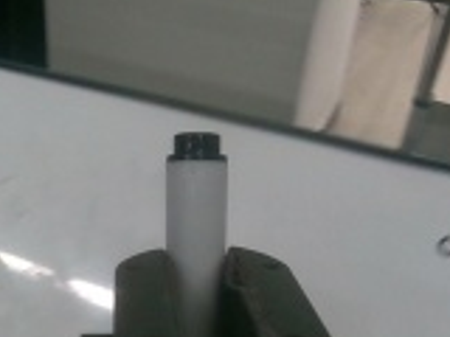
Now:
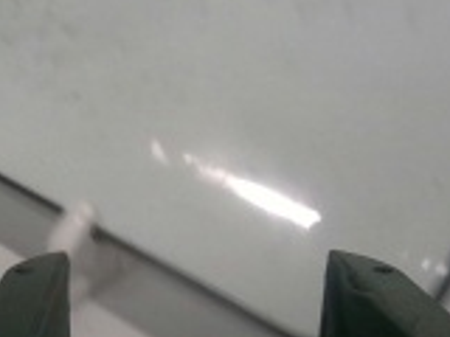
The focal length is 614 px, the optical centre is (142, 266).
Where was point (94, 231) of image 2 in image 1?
out of view
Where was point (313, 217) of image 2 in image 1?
out of view
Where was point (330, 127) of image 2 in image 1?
out of view
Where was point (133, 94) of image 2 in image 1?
out of view
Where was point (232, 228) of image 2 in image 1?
out of view
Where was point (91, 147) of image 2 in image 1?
out of view
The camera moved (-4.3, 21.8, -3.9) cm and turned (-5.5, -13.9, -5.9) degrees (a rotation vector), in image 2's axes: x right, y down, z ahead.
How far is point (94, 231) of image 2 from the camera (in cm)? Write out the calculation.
In image 1: out of view, so can't triangulate
Depth by eye ≈ 21.9 cm
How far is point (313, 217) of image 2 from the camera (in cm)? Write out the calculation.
In image 1: out of view, so can't triangulate
Depth by eye ≈ 18.4 cm
